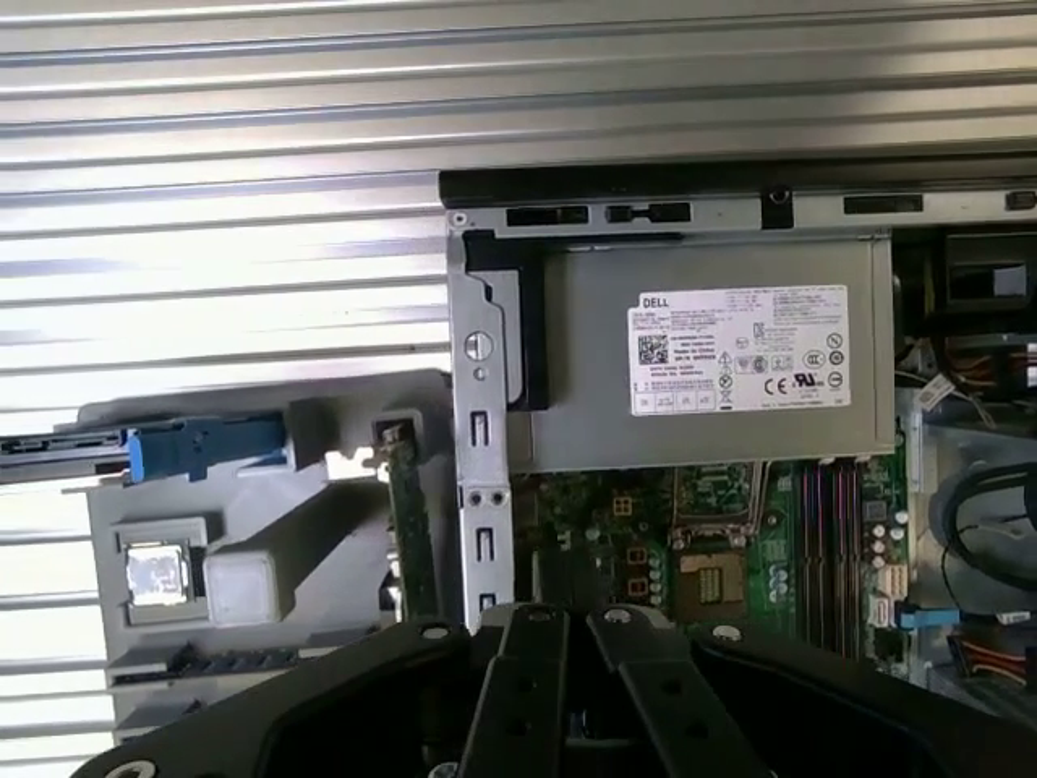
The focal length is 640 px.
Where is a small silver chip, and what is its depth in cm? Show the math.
Pixel: (156, 566)
Opposite edges: (157, 543), (157, 605)
Apparent span = 605 − 543 = 62 px
Actual span ≈ 3.6 cm
Depth = focal length × actual span ÷ apparent span = 640 × 3.6 ÷ 62 = 37.2 cm
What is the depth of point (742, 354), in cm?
22.3
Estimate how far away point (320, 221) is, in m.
0.373
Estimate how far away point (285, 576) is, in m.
0.246
